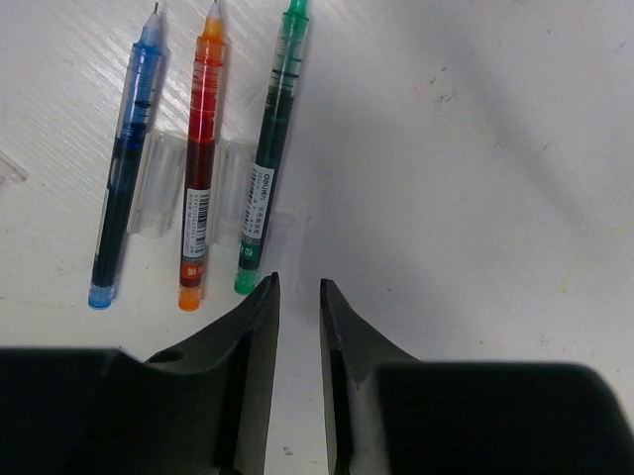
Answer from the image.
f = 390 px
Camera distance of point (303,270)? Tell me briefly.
Along the camera's viewing axis, point (303,270) is 17.6 centimeters out.

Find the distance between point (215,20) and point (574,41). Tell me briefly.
The estimated distance from point (574,41) to point (215,20) is 12.8 centimeters.

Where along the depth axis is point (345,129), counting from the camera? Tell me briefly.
The estimated depth of point (345,129) from the camera is 14.9 centimeters.

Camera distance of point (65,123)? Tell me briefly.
Relative to the camera, point (65,123) sits at a depth of 14.0 centimeters.

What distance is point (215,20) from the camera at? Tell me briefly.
In this image, the depth of point (215,20) is roughly 12.4 centimeters.

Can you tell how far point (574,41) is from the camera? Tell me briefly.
The depth of point (574,41) is 14.0 centimeters.

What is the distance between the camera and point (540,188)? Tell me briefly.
The distance from the camera to point (540,188) is 16.6 centimeters.

